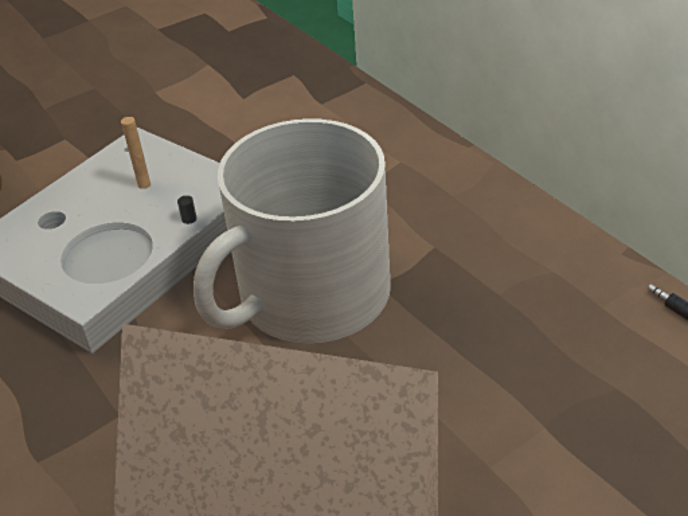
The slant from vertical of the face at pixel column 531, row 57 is 0°.
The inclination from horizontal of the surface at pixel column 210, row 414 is 57°.
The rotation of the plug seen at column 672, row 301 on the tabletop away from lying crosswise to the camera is 52°.
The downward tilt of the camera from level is 42°.
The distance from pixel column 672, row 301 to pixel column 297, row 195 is 21.9 cm.
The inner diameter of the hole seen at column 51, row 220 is 1.7 cm.
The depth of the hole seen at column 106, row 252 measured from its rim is 0.6 cm.
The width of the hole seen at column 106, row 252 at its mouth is 5.4 cm.
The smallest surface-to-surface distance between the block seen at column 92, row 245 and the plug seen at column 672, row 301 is 23.9 cm.
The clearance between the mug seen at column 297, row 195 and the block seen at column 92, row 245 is 2.8 cm.
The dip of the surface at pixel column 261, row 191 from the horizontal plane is 90°.
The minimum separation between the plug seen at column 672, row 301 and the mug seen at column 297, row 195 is 14.4 cm.
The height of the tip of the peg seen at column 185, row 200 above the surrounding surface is 1.5 cm.
